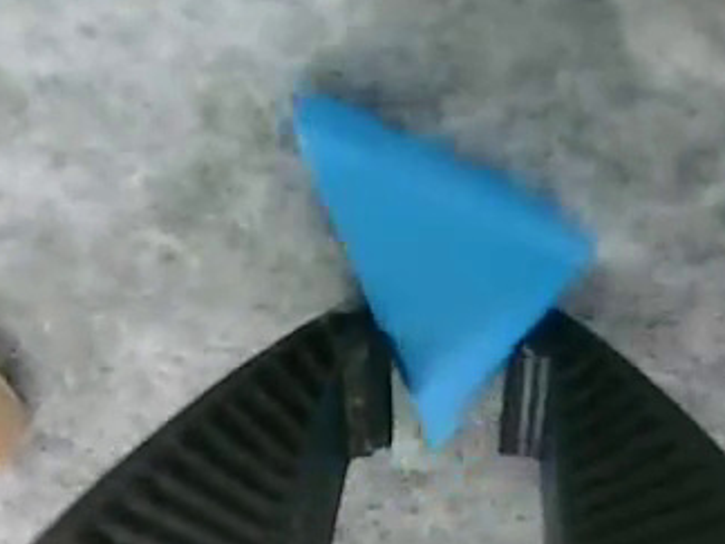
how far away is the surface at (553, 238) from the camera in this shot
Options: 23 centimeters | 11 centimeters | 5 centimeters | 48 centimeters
11 centimeters
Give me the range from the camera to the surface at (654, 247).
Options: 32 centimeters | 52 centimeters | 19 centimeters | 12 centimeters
12 centimeters
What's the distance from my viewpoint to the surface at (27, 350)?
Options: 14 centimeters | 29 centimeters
14 centimeters
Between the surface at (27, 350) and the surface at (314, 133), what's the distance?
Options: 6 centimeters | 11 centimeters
6 centimeters
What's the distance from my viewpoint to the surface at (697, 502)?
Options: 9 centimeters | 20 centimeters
9 centimeters
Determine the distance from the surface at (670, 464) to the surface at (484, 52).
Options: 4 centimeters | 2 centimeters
4 centimeters
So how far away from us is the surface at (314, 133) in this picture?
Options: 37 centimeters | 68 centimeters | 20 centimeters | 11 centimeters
11 centimeters
